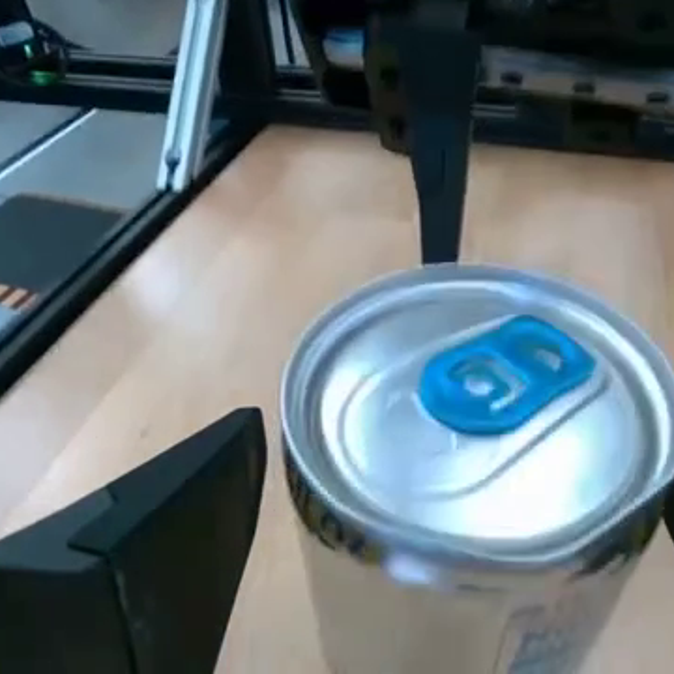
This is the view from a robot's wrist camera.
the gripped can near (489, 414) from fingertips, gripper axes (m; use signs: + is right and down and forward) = (0.001, -0.019, -0.027)
